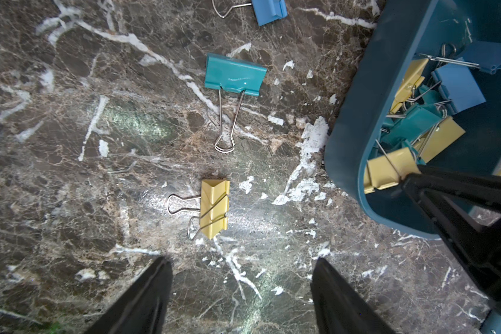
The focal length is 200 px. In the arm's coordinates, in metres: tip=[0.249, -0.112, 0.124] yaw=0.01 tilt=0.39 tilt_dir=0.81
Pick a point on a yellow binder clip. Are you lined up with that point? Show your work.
Yellow binder clip: pixel (214, 198)
Spot straight below the gripper: (212, 194)
Error right in the image ≈ 0.001 m
Error up in the image ≈ -0.004 m
Image right, in the arm's axes = (cos(yaw), sin(yaw)) = (cos(0.01), sin(0.01)) = (1.000, 0.010)
Image up, in the arm's axes = (-sin(yaw), cos(yaw)) = (-0.010, 1.000)
Move = error right * image right + error up * image up = 0.001 * (1.000, 0.010) + (-0.004) * (-0.010, 1.000) = (0.001, -0.004) m
Goal = tip + move = (0.249, -0.112) + (0.001, -0.004) = (0.250, -0.116) m
Distance to move = sqrt(0.001^2 + (-0.004)^2) = 0.004 m
Lined up (within 0.02 m)? 0.004 < 0.02, so yes
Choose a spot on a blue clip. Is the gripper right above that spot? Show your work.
Blue clip: pixel (268, 1)
Spot straight below the gripper: (212, 194)
Error right in the image ≈ 0.050 m
Error up in the image ≈ 0.152 m
Image right, in the arm's axes = (cos(yaw), sin(yaw)) = (cos(0.01), sin(0.01)) = (1.000, 0.010)
Image up, in the arm's axes = (-sin(yaw), cos(yaw)) = (-0.010, 1.000)
Move = error right * image right + error up * image up = 0.050 * (1.000, 0.010) + 0.152 * (-0.010, 1.000) = (0.048, 0.152) m
Goal = tip + move = (0.249, -0.112) + (0.048, 0.152) = (0.297, 0.040) m
Distance to move = sqrt(0.048^2 + 0.152^2) = 0.159 m
Lined up (within 0.02 m)? 0.159 >= 0.02, so no
